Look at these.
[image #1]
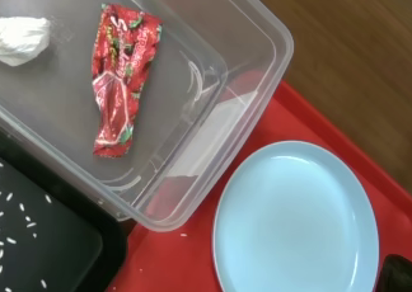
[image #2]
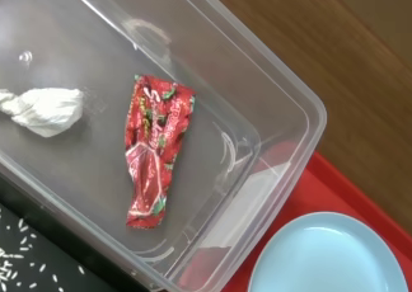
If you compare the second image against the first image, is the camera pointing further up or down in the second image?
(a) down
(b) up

(b)

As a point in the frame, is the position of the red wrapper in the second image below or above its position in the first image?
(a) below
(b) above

(a)

